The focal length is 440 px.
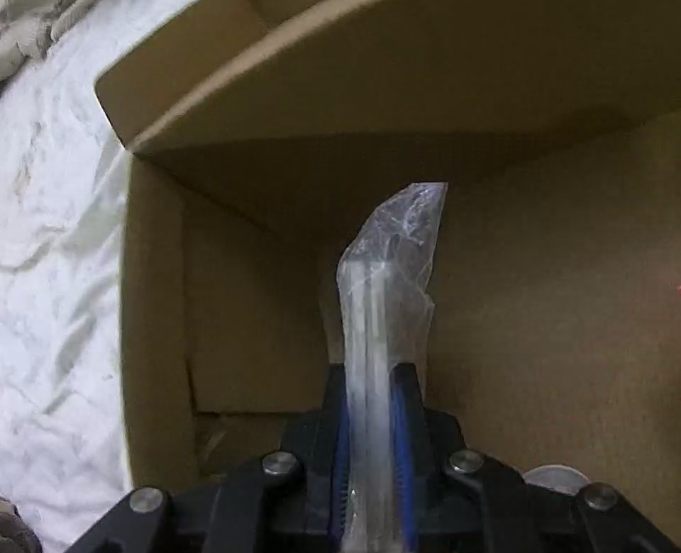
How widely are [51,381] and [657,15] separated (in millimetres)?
452

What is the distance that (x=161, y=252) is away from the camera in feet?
0.415

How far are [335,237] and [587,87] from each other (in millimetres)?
119

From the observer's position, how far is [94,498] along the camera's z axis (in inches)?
10.06

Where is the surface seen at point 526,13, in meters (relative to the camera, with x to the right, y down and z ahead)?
(0.047, -0.067, 0.090)

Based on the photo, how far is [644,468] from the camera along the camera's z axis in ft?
0.379

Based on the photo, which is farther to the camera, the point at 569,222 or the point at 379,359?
the point at 569,222

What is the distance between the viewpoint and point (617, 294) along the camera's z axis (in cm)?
13.3

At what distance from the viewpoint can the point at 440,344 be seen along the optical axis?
165 millimetres

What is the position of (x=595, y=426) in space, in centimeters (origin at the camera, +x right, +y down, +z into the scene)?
(8.9, 5.4, 12.9)

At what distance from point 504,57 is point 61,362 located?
37.5 centimetres

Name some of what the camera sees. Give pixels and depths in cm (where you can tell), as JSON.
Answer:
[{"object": "open cardboard box", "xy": [510, 32], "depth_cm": 9.6}, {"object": "clear plastic bag", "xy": [382, 274]}]

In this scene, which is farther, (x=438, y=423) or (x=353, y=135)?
(x=353, y=135)

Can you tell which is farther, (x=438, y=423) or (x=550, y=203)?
(x=550, y=203)

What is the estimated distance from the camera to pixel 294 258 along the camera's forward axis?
7.32 inches

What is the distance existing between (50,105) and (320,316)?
0.582 m

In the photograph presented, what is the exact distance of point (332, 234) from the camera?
0.188 meters

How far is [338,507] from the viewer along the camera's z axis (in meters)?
0.072
